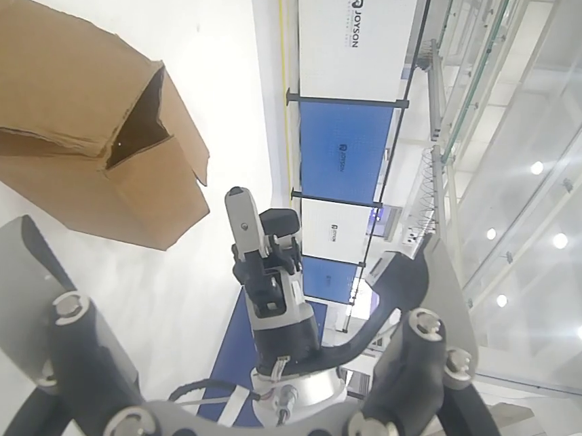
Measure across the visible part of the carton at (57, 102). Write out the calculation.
Real size ≈ 9.8 cm
Opposite edges: (3, 181), (108, 31)
Size in the image = √((108 − 3)² + (181 − 31)²) = 183 px
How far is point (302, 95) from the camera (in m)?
3.310
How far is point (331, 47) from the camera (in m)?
2.864
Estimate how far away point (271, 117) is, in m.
3.110
